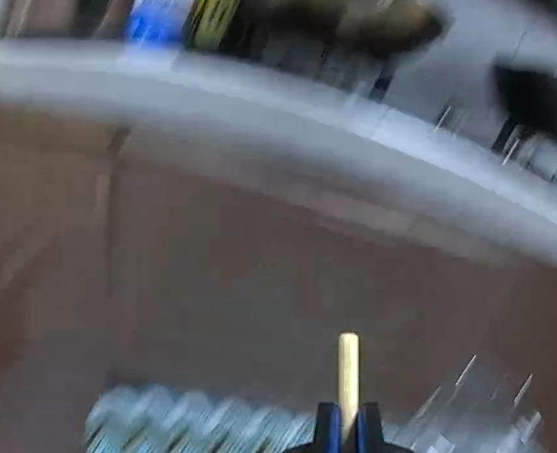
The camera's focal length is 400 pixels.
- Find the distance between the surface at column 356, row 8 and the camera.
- 16.4 inches
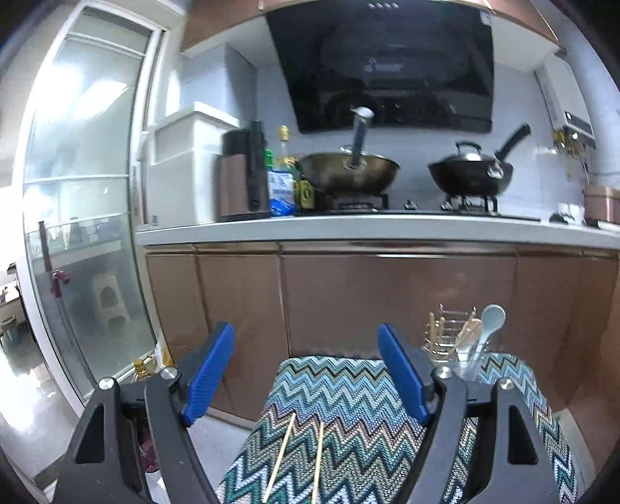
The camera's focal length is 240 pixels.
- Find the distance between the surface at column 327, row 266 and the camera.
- 20.5 inches
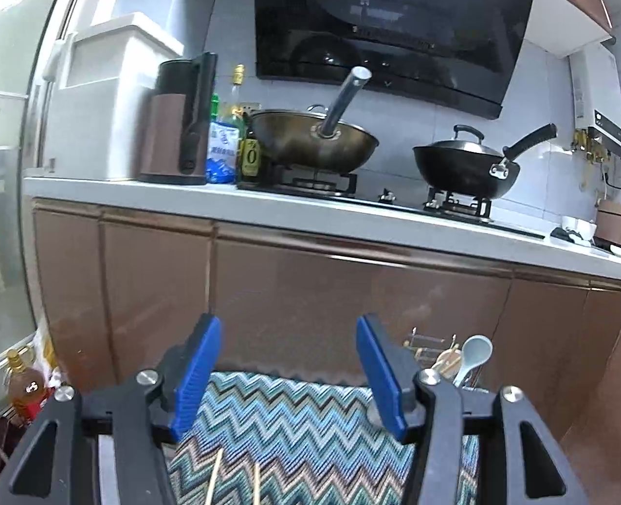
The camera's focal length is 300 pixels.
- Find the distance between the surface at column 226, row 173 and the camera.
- 28.4 inches
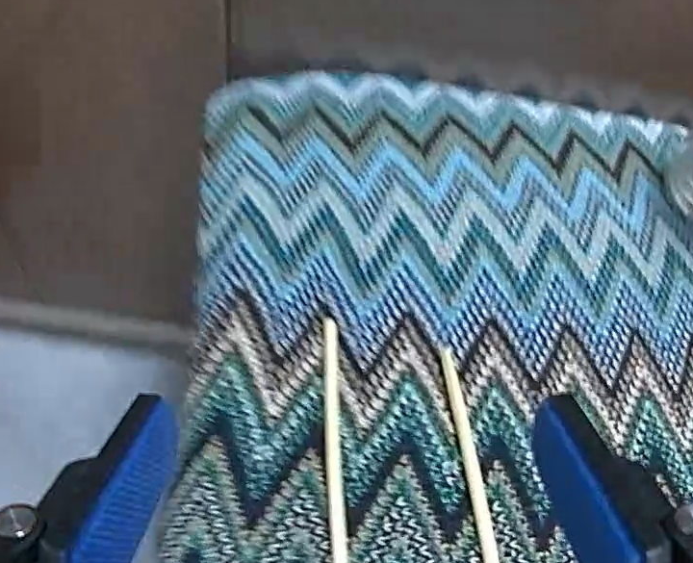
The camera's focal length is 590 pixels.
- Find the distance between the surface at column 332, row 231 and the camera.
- 12.2 inches
